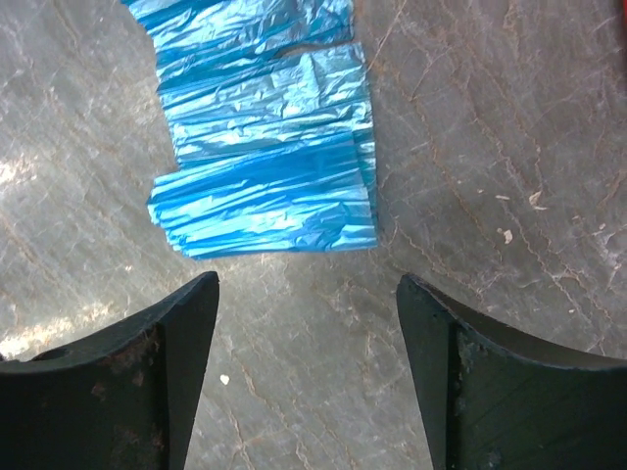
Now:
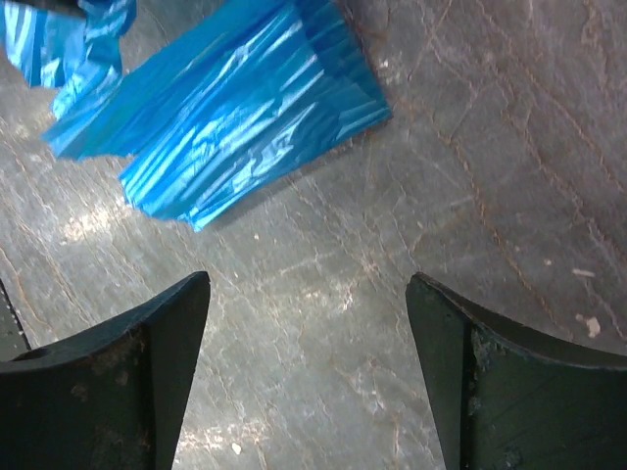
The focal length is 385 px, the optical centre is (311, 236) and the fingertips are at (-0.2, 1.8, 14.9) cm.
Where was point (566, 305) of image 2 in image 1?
[491, 222]
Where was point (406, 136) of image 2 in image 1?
[377, 94]
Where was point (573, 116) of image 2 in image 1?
[498, 81]
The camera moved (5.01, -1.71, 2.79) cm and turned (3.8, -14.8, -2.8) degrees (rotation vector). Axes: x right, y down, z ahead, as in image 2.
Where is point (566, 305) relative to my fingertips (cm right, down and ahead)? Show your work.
Match in image 1: (491, 222)
Lens distortion: small
Without the rotation = (491, 222) rotated by (-3.8, 14.8, 2.8) degrees = (632, 261)
Shift in x = 632 − 566 = 66 px
Pixels from centre = 632 − 311 = 321 px
Depth = (focal length × move right − pixels from centre × move ahead) / shift = (385 × 5.01 − 321 × 2.79) / 66 = (1928.85 − 895.59) / 66 = 1033.26 / 66 = 15.7 cm
Right of the camera ≈ 10.6 cm
Down from the camera ≈ 2.8 cm
Offset = (right, down, depth) − fingertips = (10.6, 2.8, 15.7) − (-0.2, 1.8, 14.9) = (10.8, 1.0, 0.8) cm
Is that point where the fingertips would close? no
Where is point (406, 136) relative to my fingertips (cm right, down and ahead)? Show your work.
Match in image 1: (377, 94)
Lens distortion: small
Without the rotation = (377, 94) rotated by (-3.8, 14.8, 2.8) degrees = (491, 118)
Shift in x = 491 − 406 = 85 px
Pixels from centre = 491 − 311 = 180 px
Depth = (focal length × move right − pixels from centre × move ahead) / shift = (385 × 5.01 − 180 × 2.79) / 85 = (1928.85 − 502.2) / 85 = 1426.65 / 85 = 16.8 cm
Right of the camera = (x − centre x) × depth / focal length = (406 − 311) × 16.8 / 385 = 4.1 cm
Down from the camera = (y − centre y) × depth / focal length = (136 − 236) × 16.8 / 385 = -4.4 cm
Offset = (right, down, depth) − fingertips = (4.1, -4.4, 16.8) − (-0.2, 1.8, 14.9) = (4.3, -6.2, 1.9) cm
Is that point where the fingertips would close? no
